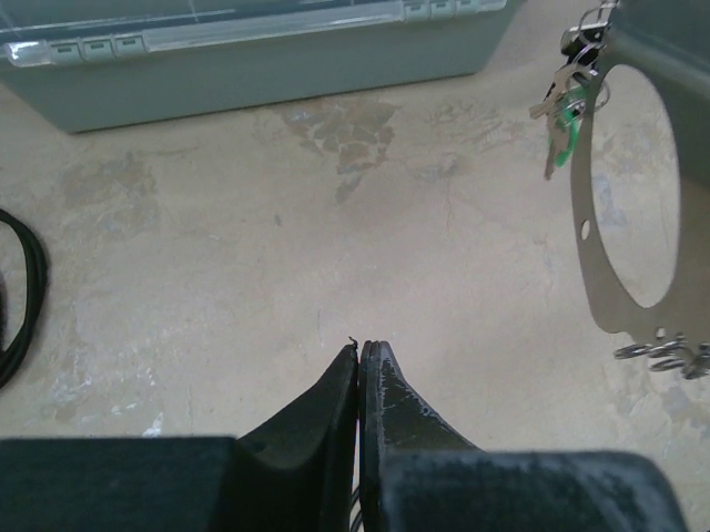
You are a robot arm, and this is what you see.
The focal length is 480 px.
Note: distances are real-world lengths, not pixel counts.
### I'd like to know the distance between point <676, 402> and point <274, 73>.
42.7 cm.

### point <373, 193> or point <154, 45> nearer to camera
Point <154, 45>.

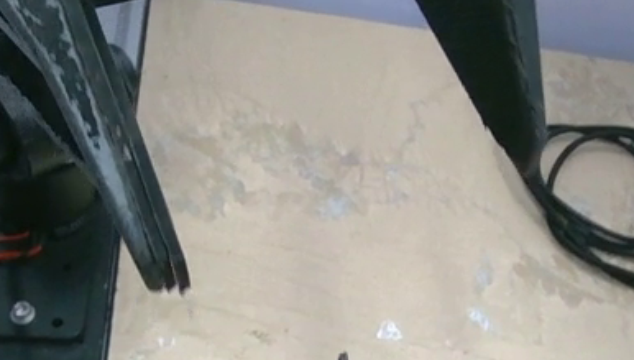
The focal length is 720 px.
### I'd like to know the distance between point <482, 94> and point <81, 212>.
37.1 cm.

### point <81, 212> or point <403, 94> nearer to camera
Point <81, 212>.

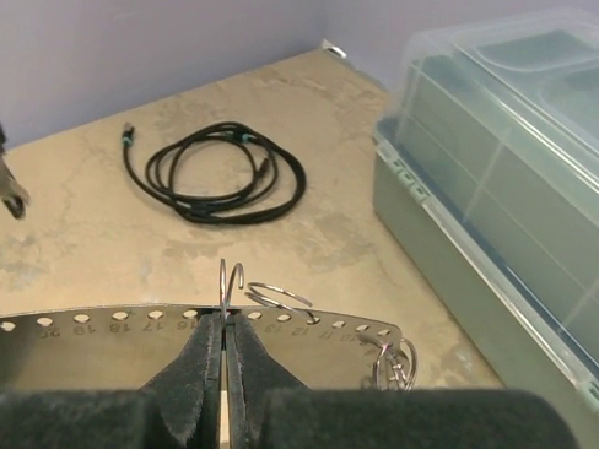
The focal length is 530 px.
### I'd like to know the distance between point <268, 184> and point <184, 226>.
11.7 cm.

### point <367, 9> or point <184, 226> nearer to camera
Point <184, 226>.

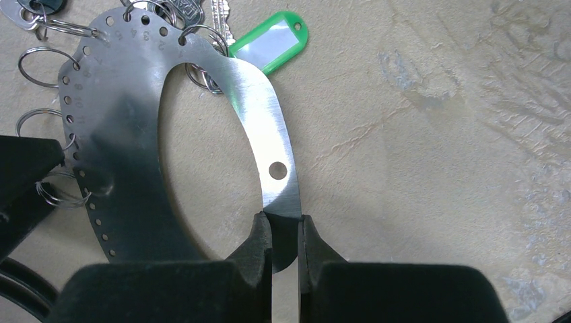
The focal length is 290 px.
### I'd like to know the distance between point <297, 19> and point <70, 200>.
15.7 cm.

